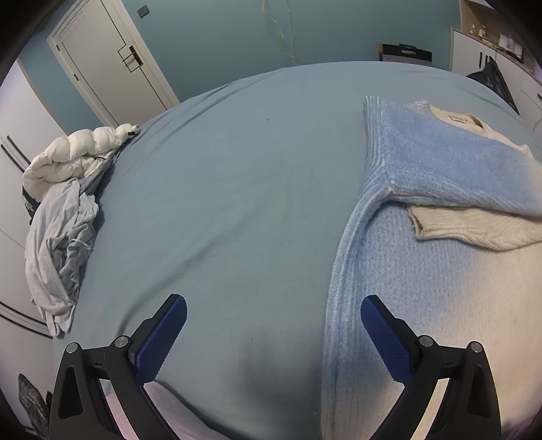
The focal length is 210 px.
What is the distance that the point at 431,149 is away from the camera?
0.891 ft

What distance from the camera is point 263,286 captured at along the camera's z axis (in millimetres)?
266

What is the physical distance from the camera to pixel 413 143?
0.287 m

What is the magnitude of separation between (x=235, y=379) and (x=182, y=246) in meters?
0.229

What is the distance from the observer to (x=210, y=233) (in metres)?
0.329

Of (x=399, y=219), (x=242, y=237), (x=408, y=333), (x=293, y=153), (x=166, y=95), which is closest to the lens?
(x=408, y=333)

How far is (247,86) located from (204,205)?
1.811ft

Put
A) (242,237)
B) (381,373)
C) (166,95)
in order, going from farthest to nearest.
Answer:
1. (166,95)
2. (242,237)
3. (381,373)

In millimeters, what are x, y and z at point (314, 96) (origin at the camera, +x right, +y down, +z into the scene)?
(108, -373, 472)

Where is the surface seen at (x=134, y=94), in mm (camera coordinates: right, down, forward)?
(-1452, -1429, 1418)

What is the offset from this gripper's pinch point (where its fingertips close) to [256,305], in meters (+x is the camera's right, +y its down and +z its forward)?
(-0.024, 0.059, 0.126)

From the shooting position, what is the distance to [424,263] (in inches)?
8.54

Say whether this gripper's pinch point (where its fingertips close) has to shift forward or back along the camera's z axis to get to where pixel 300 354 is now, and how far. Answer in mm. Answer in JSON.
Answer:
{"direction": "forward", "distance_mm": 83}

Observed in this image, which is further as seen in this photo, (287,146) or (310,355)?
(287,146)

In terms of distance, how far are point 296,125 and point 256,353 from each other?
17.33 inches

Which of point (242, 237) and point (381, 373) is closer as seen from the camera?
point (381, 373)

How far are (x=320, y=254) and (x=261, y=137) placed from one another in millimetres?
298

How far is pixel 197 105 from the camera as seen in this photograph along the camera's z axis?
0.649 m

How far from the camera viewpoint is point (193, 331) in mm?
257

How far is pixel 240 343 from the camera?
23.6 centimetres

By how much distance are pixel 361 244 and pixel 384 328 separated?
185mm

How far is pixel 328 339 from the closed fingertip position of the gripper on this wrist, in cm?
12.8

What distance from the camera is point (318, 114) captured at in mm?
422

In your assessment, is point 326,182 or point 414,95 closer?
point 326,182

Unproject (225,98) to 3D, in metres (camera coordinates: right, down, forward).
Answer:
(-0.179, -0.477, 0.610)

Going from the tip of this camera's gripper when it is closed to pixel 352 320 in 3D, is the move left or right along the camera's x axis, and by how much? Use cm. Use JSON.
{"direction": "right", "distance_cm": 8.8}

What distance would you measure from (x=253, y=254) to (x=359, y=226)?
0.150m
